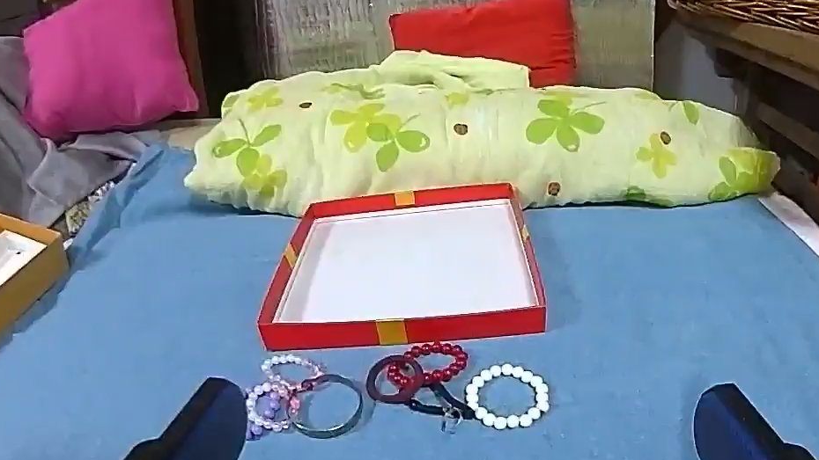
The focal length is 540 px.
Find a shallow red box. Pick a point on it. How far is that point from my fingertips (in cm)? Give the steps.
Where the fingertips would meet: pixel (471, 374), depth ≈ 12.9 cm
Shallow red box: pixel (403, 277), depth ≈ 57.2 cm
Ahead = object depth − fingertip depth = 57.2 − 12.9 = 44.3 cm
Right of the fingertips ≈ -6.8 cm
Down from the fingertips ≈ 1.9 cm
Distance = √(ahead² + right² + down²) = √(44.3² + (-6.8)² + 1.9²) = 44.9 cm
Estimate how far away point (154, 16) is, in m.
0.934
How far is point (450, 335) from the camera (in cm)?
47.4
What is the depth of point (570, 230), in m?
0.655
